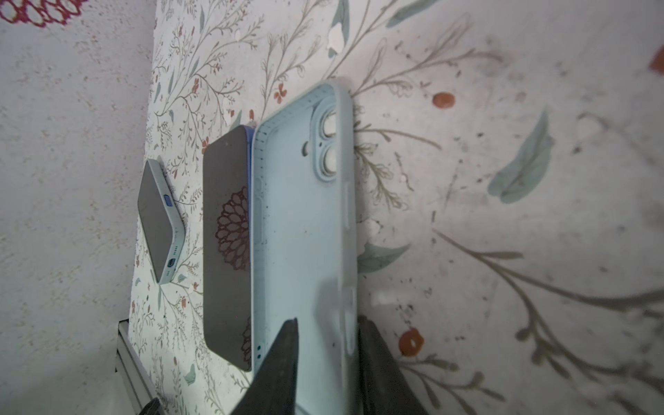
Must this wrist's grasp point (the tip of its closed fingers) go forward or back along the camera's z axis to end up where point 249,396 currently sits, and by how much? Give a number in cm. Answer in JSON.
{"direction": "back", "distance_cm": 3.6}

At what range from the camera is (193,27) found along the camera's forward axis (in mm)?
262

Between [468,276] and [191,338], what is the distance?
0.235m

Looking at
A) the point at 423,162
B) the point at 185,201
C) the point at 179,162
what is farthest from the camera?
the point at 179,162

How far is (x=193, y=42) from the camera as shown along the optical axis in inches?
10.17

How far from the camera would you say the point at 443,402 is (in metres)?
0.079

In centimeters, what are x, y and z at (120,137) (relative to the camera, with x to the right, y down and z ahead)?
(-36.0, -10.4, 39.8)

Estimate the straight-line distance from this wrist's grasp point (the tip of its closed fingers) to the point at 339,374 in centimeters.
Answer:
1.9

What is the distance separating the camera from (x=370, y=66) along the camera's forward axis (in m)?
0.106

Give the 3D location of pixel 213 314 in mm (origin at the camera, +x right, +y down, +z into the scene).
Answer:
(-86, 77, 170)

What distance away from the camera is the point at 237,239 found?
155 millimetres

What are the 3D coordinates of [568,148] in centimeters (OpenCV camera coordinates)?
(6.5, -1.4, 6.3)

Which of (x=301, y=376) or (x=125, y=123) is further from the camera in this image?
(x=125, y=123)

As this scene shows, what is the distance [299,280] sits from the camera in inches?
4.74

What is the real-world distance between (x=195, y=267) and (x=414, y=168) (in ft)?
0.701

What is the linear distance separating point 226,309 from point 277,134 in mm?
116

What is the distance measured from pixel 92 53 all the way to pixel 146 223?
0.300 metres

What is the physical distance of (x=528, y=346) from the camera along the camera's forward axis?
0.216 feet

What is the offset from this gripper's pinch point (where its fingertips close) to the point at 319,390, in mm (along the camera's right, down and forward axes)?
(-4, 30, 11)

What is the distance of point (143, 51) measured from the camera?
41.9cm

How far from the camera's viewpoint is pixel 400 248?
92 millimetres

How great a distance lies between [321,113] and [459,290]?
0.311 ft

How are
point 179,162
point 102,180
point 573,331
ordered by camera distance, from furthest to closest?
point 102,180 → point 179,162 → point 573,331

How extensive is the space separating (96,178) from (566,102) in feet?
1.783

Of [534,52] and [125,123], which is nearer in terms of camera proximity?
[534,52]

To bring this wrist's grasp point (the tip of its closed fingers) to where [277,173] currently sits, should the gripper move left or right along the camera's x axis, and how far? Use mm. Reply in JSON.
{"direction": "left", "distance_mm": 31}

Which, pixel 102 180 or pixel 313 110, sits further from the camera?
pixel 102 180
